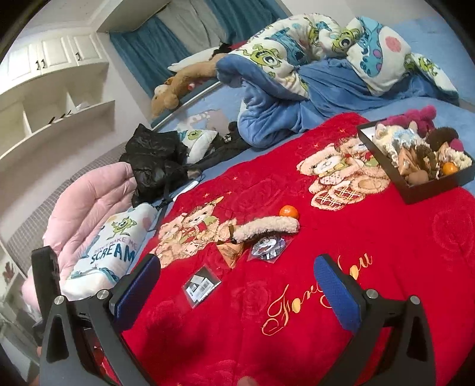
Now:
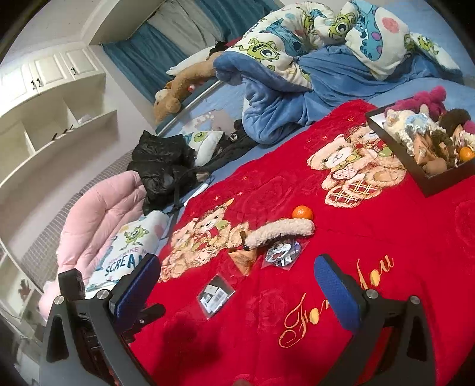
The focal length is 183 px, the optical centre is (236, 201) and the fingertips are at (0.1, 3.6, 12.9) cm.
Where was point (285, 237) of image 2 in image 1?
[271, 233]
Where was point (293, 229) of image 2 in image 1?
[279, 226]
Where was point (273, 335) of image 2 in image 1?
[257, 323]
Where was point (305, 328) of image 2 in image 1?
[288, 317]
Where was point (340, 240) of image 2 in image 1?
[323, 238]
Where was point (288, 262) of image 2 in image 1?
[273, 255]
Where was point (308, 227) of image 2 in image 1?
[293, 225]
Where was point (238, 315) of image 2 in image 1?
[223, 304]
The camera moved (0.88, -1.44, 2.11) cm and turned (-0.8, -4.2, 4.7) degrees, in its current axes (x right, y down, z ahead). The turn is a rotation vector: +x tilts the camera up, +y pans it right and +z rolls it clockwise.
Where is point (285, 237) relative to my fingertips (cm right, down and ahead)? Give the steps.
In image 1: (271, 233)
Lens distortion: small
Without the rotation = (271, 233) rotated by (0.8, 4.2, -4.7) degrees = (287, 227)
Disparity in y = 227 - 237 = -10 px
Pixels from centre = 227 - 201 = 26 px
Depth = (focal length * move down - pixels from centre * move ahead) / disparity = (183 * (-1.44) - 26 * 2.11) / (-10) = (-263.52 - 54.86) / (-10) = -318.38 / (-10) = 31.8 cm
Right of the camera: about 8.9 cm
Down from the camera: about 6.5 cm
From the fingertips = (right, down, depth) - fingertips = (8.9, 6.5, 31.8) - (0.1, 3.6, 12.9) = (8.8, 2.9, 18.9) cm
If I closed now, would that point be between the fingertips? no
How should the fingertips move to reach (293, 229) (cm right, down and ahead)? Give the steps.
In image 1: (279, 226)
Lens distortion: small
Without the rotation = (279, 226) rotated by (0.8, 4.2, -4.7) degrees = (295, 220)
Disparity in y = 220 - 229 = -9 px, too small to triangulate
Depth by eye: about 29.2 cm
Right of the camera: about 9.4 cm
Down from the camera: about 4.7 cm
From the fingertips = (right, down, depth) - fingertips = (9.4, 4.7, 29.2) - (0.1, 3.6, 12.9) = (9.3, 1.1, 16.3) cm
If I closed now, would that point be between the fingertips? no
